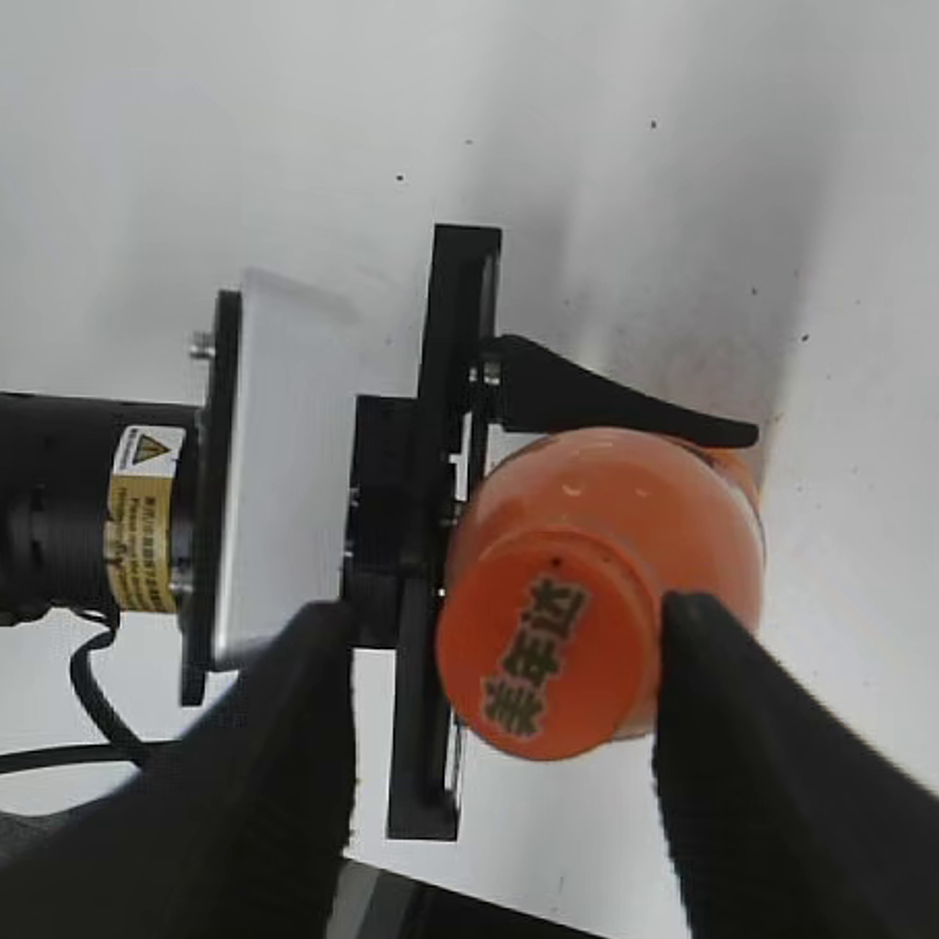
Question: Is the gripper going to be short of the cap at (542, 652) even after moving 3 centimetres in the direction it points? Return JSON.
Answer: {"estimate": false}

